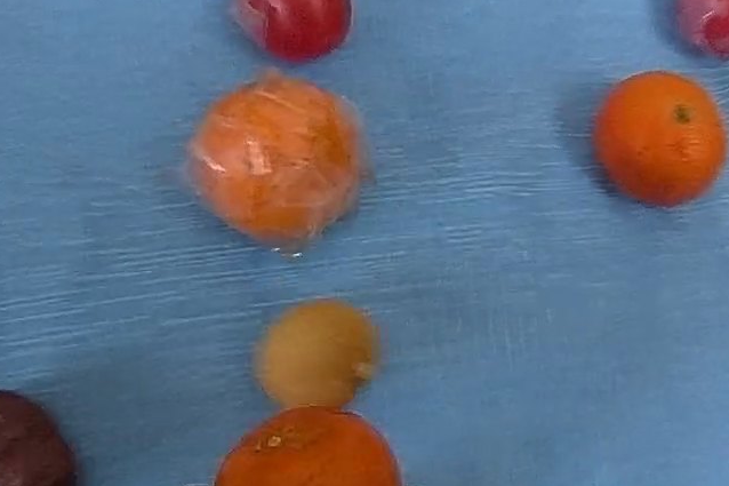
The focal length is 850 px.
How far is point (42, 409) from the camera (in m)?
0.188
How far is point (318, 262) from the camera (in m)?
0.209
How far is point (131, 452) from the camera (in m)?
0.194
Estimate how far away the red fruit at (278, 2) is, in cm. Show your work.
Actual span ≈ 2.9 cm
Endpoints: (235, 2), (351, 2)
Span in pixels = 351 - 235 = 116 px
Depth = focal length · actual span / span in pixels = 850 · 2.9 / 116 = 21.2 cm
